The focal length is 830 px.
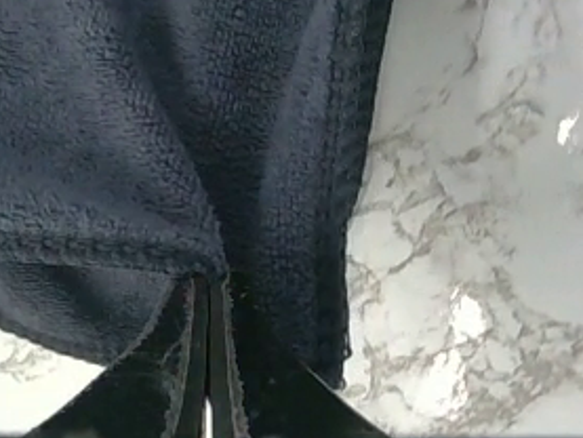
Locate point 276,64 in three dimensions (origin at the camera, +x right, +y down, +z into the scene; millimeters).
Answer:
(-3, -30, 160)

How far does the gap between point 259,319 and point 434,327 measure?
94 mm

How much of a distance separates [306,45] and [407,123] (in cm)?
3.7

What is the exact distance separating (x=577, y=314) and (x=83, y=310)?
112mm

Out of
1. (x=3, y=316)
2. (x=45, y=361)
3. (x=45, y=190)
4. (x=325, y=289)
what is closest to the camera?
(x=45, y=190)

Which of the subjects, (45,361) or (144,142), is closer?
(144,142)

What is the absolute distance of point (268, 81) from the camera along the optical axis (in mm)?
161

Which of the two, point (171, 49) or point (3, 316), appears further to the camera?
point (3, 316)

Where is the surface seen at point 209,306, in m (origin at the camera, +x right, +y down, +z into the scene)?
(-0.012, 0.013, 0.124)

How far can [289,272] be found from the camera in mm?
159

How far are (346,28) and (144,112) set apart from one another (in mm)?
42

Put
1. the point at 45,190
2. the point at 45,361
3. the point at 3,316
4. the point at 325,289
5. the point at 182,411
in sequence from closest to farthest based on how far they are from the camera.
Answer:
the point at 182,411, the point at 45,190, the point at 325,289, the point at 3,316, the point at 45,361

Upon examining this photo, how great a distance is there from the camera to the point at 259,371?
97 millimetres

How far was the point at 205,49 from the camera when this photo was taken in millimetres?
158

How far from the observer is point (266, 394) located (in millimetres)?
90

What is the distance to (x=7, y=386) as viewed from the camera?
0.243m

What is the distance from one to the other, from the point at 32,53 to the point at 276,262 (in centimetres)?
6.4

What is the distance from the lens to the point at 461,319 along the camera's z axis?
200 mm

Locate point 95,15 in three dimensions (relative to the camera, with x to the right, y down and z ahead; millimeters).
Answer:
(-39, -40, 158)

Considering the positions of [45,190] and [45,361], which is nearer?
[45,190]

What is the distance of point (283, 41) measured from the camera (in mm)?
160

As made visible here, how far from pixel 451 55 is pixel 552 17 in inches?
0.85

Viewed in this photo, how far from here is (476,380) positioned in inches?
8.04
